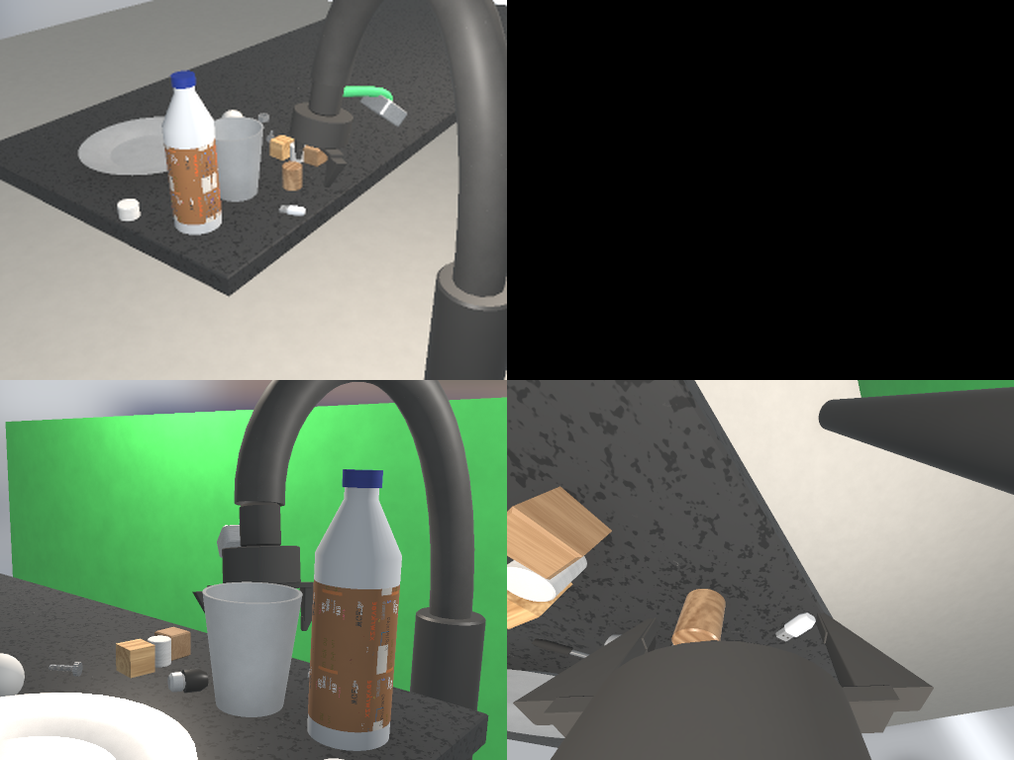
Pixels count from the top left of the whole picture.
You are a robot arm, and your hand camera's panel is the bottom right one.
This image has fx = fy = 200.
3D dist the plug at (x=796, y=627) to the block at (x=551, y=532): 155 mm
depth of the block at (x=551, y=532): 89 mm
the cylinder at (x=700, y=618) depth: 127 mm
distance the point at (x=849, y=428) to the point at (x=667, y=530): 596 mm
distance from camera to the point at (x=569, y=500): 102 mm
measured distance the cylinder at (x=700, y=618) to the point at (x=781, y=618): 71 mm
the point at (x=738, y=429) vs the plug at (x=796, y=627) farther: The point at (x=738, y=429)
